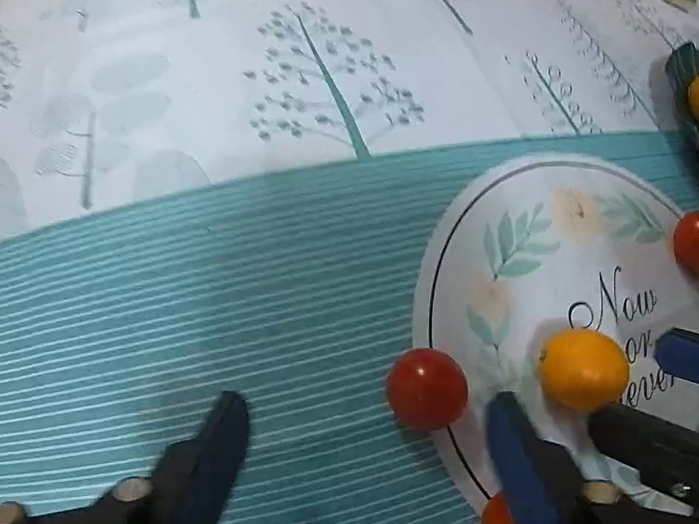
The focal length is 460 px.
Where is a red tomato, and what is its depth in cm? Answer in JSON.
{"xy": [426, 389], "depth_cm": 14.1}
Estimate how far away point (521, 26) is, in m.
0.266
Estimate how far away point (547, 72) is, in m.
0.248
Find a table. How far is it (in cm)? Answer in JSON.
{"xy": [142, 42], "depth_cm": 21.8}
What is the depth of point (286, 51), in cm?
22.4
